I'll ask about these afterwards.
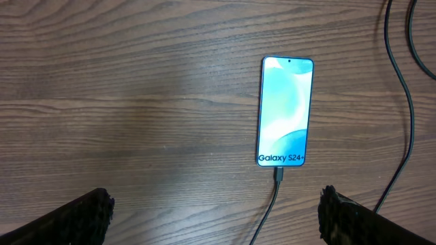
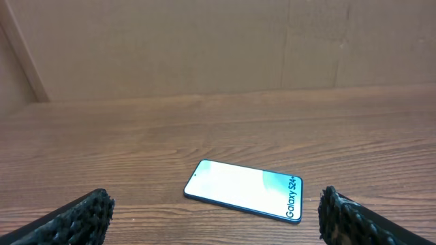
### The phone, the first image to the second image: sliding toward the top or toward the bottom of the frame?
toward the bottom

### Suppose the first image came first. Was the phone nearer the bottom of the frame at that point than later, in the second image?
no

